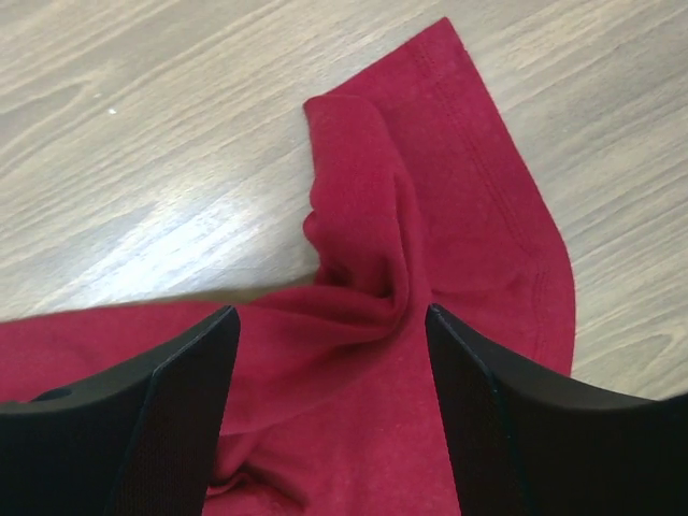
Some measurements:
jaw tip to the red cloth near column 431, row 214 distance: 11 cm.
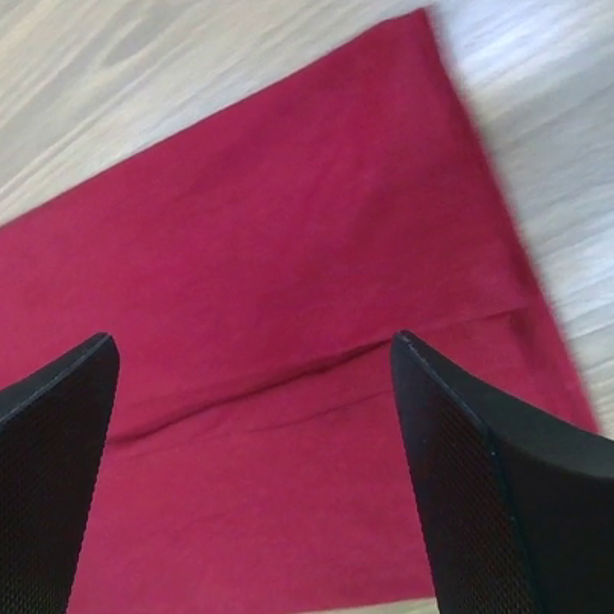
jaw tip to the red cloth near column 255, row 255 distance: 12 cm.
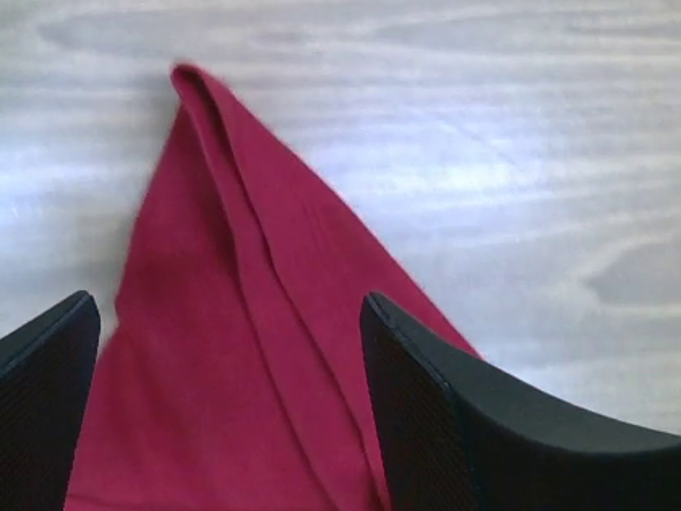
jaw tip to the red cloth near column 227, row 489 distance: 11 cm.
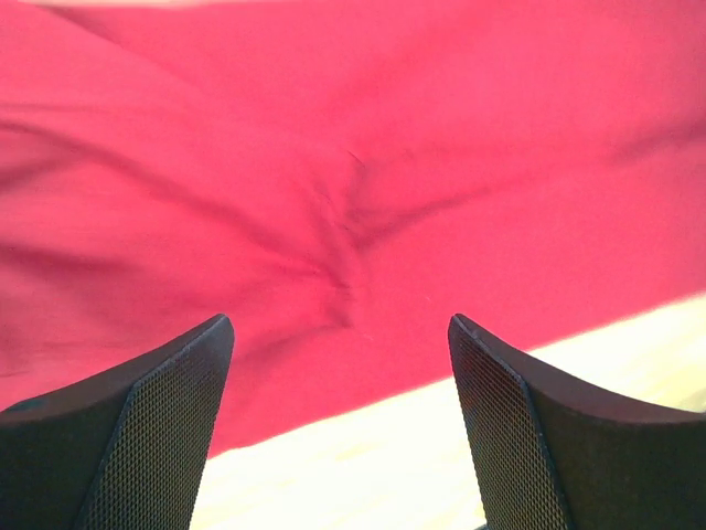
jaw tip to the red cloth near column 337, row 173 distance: 14 cm.
